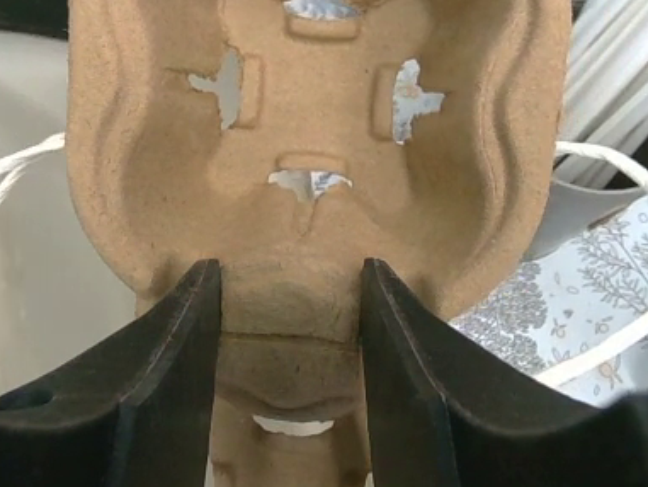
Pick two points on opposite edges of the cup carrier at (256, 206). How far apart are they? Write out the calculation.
Real size: about 10.0 cm
Opposite edges: (72, 202), (541, 213)
Size in the image = sqrt((541 - 72)^2 + (213 - 202)^2) = 469 px
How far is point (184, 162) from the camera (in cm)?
16.8
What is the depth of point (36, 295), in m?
0.227
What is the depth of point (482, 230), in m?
0.141
